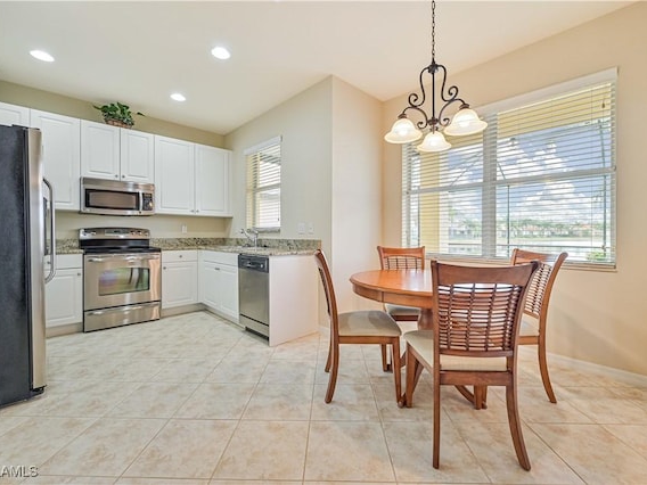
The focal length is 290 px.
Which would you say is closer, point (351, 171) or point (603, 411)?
point (603, 411)

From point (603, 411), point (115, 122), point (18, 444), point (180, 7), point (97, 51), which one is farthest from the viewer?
point (115, 122)

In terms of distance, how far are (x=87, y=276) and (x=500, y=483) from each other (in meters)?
4.06

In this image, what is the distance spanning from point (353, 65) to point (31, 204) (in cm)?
286

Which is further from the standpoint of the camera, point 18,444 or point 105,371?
point 105,371

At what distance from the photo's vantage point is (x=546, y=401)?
193 centimetres

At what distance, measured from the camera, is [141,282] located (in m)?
3.69

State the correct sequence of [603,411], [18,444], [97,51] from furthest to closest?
[97,51] → [603,411] → [18,444]

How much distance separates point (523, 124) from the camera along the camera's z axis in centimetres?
267

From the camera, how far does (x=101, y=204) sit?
3566 mm

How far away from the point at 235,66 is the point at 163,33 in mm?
668

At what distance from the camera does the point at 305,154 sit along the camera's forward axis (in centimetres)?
343

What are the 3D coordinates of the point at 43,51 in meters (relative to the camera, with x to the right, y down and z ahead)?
(-2.58, -1.76, 2.70)

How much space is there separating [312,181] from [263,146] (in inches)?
47.1

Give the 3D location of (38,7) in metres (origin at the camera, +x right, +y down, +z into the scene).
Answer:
(-2.12, -1.74, 2.18)

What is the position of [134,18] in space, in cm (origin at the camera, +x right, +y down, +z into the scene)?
(-147, -175, 229)

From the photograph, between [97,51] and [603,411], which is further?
[97,51]

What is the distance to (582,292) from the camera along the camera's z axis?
236 cm

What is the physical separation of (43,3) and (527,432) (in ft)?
14.0

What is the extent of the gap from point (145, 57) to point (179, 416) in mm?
3103

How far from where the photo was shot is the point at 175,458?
1.44 meters

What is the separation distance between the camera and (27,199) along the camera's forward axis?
190cm

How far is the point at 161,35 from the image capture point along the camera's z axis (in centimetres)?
249
